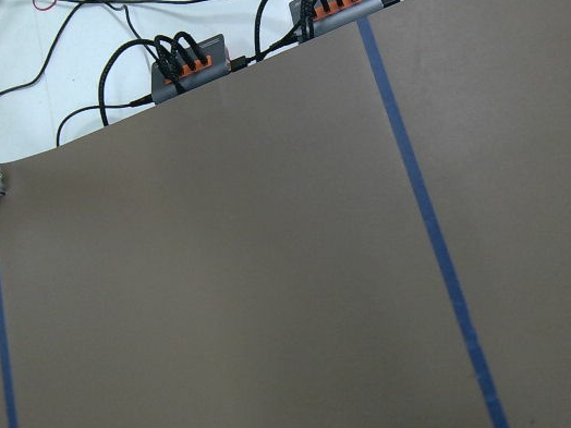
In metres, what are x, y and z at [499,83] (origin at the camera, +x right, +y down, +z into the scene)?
(0.168, -0.103, 0.389)

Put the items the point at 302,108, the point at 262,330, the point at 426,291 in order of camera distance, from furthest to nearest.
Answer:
the point at 302,108, the point at 262,330, the point at 426,291

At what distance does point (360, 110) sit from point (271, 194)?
0.10 meters

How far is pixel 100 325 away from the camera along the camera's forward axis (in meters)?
0.45

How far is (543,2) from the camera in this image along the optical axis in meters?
0.39

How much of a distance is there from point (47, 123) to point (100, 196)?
9.40 inches

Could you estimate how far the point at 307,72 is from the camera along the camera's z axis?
44.1cm

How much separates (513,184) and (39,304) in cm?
42.2

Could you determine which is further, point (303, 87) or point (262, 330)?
point (303, 87)

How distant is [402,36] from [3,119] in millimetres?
531

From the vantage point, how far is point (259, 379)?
395mm

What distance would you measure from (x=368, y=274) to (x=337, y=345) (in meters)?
0.06

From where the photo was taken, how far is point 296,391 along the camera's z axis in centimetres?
38.5

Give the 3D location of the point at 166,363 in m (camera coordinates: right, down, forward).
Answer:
(-0.099, 0.124, 0.423)

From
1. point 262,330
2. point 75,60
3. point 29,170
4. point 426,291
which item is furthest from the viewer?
point 75,60

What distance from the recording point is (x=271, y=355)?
397mm

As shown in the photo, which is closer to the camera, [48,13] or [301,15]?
[301,15]

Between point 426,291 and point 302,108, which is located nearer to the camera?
point 426,291

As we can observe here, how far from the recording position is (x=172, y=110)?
47.4cm

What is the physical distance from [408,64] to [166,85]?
0.26 meters

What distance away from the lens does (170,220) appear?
45.1cm

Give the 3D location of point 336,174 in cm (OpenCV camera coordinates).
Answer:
(4.2, -3.2, 41.4)

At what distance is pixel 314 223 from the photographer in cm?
41.1
